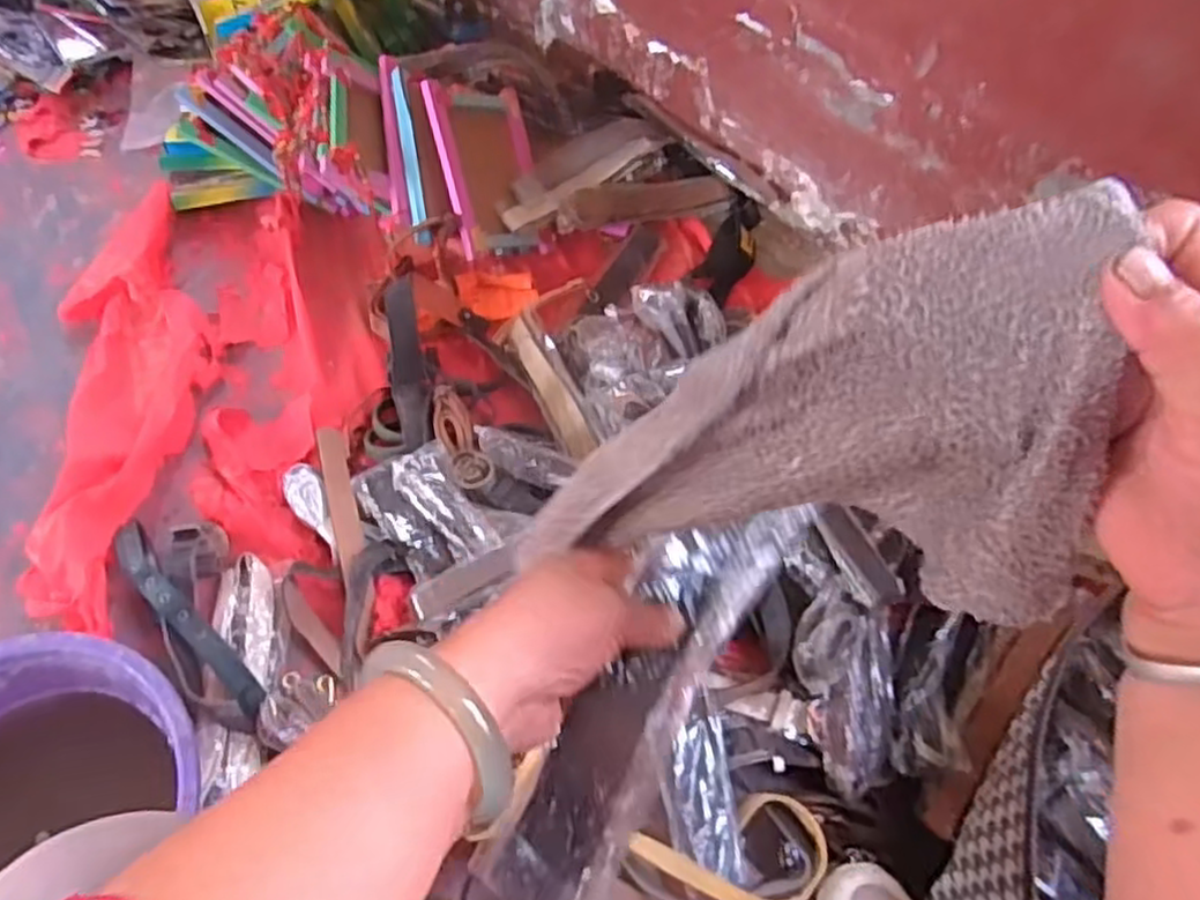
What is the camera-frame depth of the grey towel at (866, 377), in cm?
33.6
